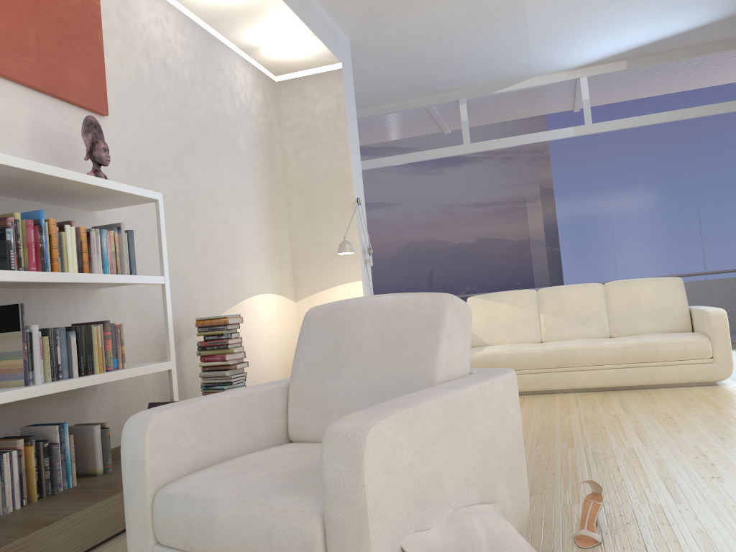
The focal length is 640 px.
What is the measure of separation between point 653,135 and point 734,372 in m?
3.61

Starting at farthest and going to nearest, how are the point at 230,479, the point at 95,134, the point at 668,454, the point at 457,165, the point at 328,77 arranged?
the point at 457,165 → the point at 328,77 → the point at 95,134 → the point at 668,454 → the point at 230,479

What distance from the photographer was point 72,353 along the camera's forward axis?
283cm

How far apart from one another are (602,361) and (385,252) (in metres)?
8.58

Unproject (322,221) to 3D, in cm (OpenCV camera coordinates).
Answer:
(-45, -54, 627)

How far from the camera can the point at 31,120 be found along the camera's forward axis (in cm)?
328

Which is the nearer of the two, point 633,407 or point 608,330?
point 633,407

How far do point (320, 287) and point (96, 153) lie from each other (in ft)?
10.4

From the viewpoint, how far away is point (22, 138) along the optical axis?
321 centimetres

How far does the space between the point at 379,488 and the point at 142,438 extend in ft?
2.64

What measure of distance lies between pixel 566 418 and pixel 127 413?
2699 mm

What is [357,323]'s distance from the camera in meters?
2.16

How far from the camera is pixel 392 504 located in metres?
1.40

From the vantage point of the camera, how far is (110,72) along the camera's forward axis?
3.93 m

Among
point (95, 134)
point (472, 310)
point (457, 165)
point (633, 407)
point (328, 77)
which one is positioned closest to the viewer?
point (95, 134)

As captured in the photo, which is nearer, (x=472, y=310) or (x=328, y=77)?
(x=472, y=310)

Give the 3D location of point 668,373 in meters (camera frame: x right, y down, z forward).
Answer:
(2.28, 0.74, 4.84)

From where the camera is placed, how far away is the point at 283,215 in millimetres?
6272

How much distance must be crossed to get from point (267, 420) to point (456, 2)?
4989 millimetres

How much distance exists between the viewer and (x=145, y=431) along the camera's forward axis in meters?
1.82

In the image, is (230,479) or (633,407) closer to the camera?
(230,479)

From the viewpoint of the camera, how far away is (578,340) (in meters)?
5.31

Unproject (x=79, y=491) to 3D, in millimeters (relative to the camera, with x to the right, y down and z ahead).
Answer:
(-1216, 907, 2685)
